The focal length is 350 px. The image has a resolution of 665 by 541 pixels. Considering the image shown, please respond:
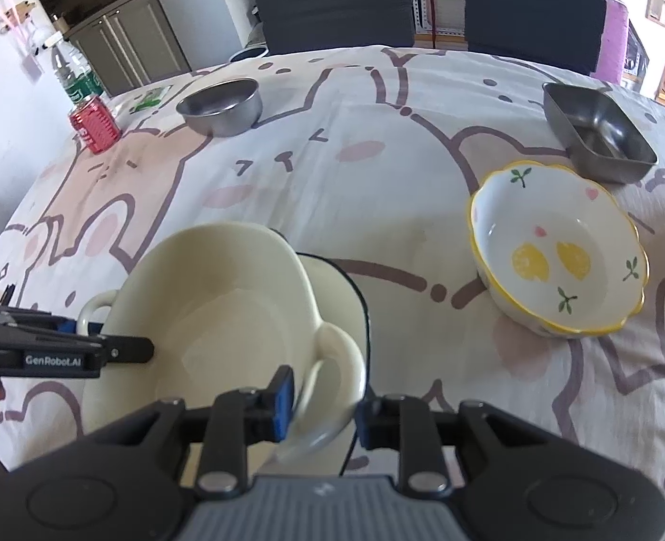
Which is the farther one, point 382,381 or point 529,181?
point 529,181

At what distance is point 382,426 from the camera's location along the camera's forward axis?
0.089 metres

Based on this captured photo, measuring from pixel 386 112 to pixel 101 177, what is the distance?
0.403m

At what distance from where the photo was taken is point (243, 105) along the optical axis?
1.224 ft

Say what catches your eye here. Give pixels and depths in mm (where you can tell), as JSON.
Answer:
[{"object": "white dark-rimmed dish", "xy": [347, 283]}, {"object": "flowered bowl", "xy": [556, 260], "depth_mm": 242}]

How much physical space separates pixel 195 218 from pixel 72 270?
0.588 ft

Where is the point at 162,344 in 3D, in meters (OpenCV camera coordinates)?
(-0.109, 0.046, 0.204)

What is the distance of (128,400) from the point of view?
0.177 metres

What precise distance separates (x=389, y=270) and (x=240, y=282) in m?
0.121

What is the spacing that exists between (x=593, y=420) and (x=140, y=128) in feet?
2.190

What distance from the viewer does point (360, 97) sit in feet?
1.334

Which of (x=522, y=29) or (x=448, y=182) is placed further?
(x=522, y=29)

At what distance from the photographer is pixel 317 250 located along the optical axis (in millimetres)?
292

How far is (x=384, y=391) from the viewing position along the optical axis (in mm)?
222

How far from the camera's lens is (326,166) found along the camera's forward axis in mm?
346

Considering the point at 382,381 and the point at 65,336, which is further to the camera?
the point at 382,381

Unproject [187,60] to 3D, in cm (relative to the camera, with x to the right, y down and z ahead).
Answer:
(-95.9, -144.9, 195.7)

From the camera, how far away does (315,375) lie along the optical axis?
0.134 metres
